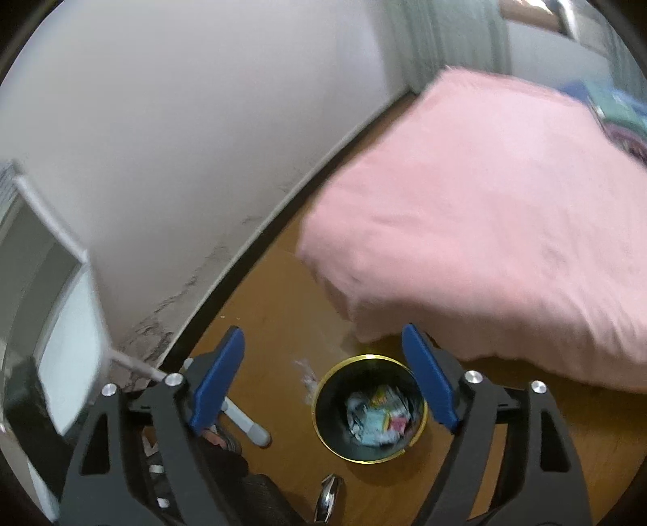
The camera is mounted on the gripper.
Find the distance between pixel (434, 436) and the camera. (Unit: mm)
540 mm.
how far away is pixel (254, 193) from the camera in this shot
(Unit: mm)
1064 mm.
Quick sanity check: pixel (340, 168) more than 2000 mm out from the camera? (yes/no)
No.
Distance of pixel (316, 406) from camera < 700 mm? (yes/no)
Yes.
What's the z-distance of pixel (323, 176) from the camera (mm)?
1383 mm.
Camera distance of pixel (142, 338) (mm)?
768 mm.
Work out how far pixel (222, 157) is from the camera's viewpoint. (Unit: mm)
863 mm.
